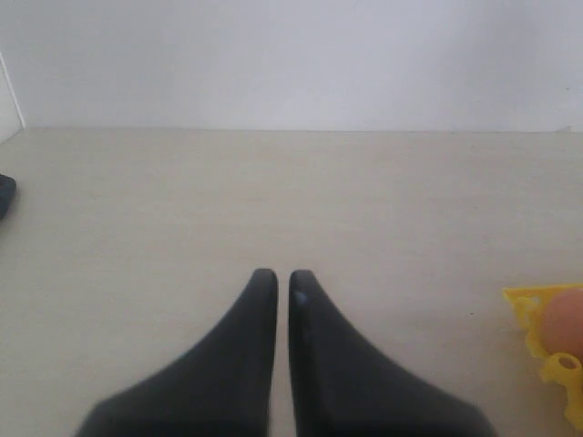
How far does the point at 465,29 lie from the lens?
59.1 centimetres

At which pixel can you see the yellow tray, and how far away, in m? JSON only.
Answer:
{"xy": [526, 305], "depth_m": 0.328}

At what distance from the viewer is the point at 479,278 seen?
1.326ft

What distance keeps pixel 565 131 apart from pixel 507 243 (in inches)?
12.64

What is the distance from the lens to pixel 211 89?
0.67 m

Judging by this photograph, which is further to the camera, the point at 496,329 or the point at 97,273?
the point at 97,273

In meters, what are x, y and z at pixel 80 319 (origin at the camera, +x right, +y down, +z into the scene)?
(-0.175, 0.101, 0.379)

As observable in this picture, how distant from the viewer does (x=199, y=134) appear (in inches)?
27.18

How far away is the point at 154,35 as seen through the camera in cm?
63.0

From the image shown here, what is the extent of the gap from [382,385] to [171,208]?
47.5cm

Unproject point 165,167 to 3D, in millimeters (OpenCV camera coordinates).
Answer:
(-167, -42, 601)

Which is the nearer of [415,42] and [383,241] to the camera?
[383,241]

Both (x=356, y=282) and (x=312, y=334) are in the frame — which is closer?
(x=312, y=334)

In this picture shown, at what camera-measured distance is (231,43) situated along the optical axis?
62.6 cm

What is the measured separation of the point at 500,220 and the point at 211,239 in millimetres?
304

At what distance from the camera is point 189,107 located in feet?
2.26

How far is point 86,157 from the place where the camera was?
24.71 inches

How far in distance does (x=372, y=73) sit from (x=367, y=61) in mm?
18
